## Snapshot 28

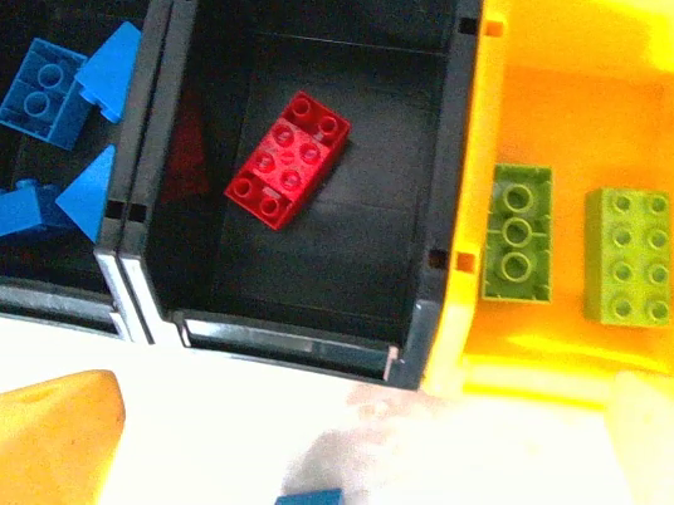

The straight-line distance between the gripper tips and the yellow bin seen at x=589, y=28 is 7.7 inches.
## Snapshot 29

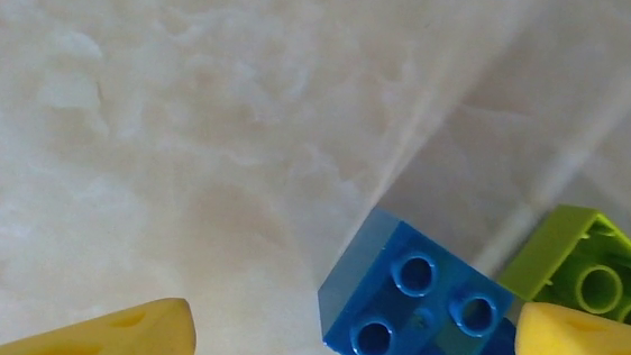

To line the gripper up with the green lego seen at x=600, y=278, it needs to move 2.7 inches right.
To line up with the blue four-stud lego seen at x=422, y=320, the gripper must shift right.
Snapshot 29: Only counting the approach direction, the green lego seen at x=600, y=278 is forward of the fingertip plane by 1.1 inches.
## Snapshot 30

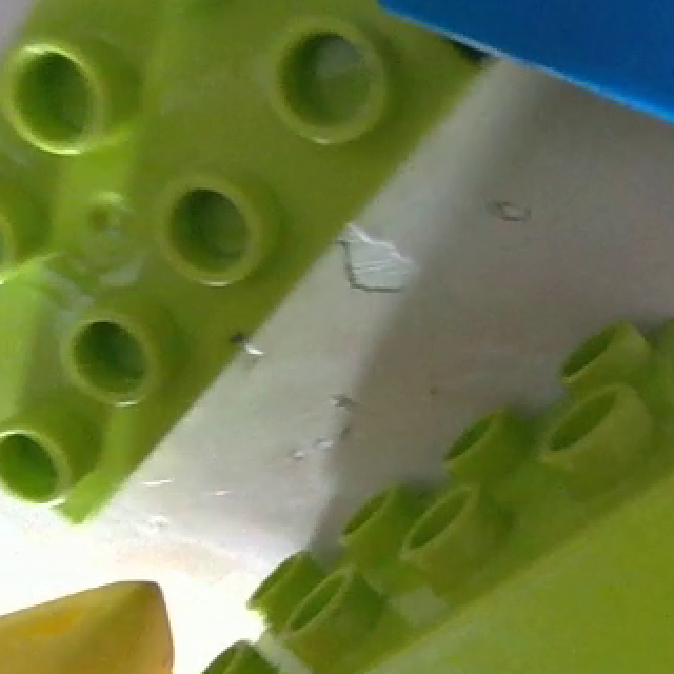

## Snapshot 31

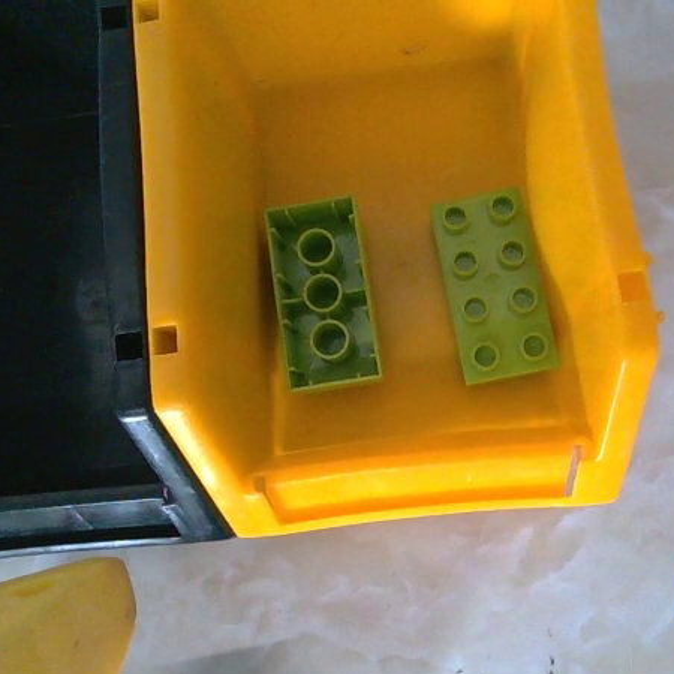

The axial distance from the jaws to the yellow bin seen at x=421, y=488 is 3.0 inches.
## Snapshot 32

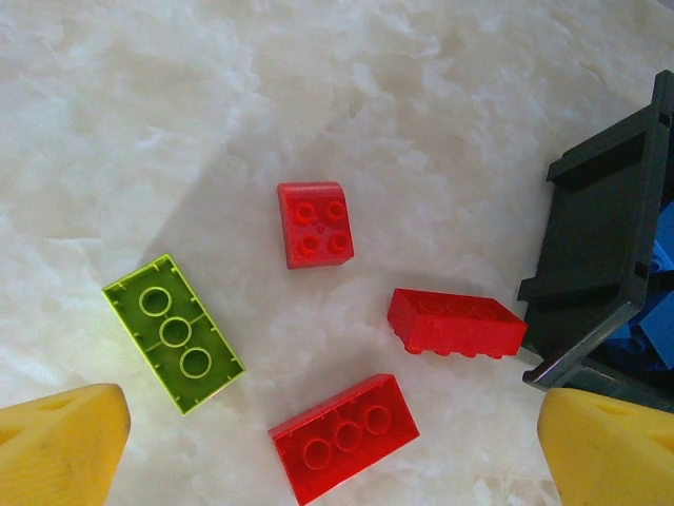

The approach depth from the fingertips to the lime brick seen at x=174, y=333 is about 3.2 inches.
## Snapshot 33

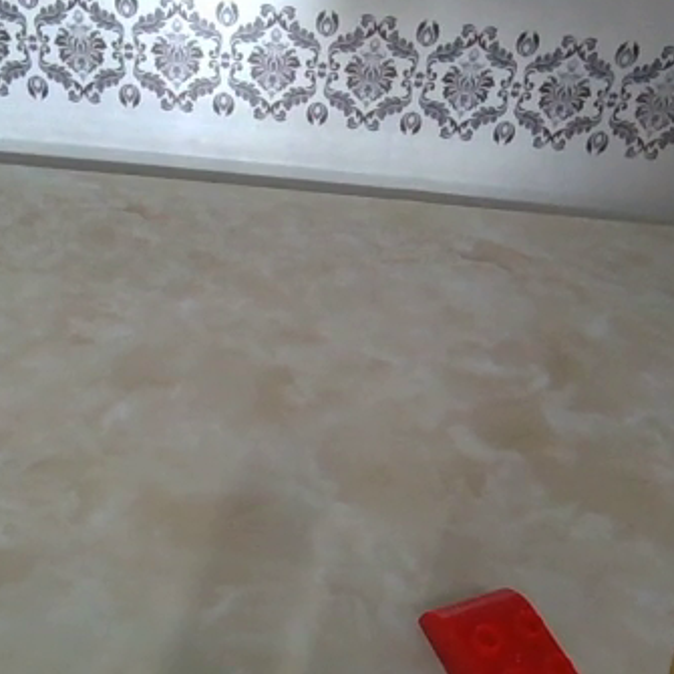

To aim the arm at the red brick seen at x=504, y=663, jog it 2.8 inches right and 4.8 inches down.
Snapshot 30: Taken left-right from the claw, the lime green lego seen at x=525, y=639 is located 0.2 inches right.
